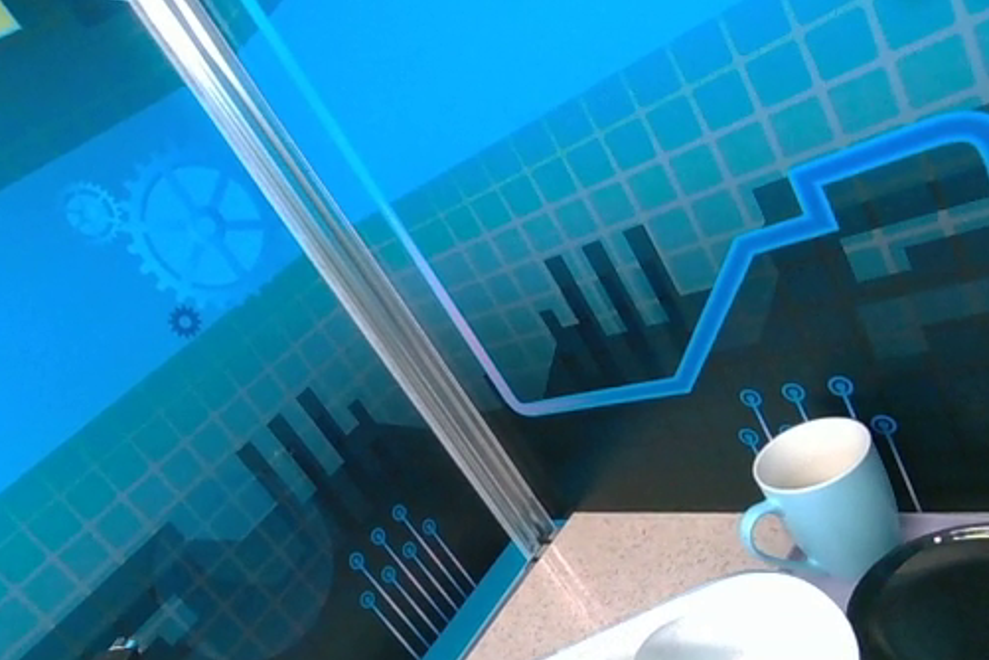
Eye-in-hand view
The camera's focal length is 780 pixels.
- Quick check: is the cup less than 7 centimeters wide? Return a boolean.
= false
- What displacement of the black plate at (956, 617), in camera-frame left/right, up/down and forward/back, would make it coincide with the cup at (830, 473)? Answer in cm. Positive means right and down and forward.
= [-4.0, -9.0, +8.4]
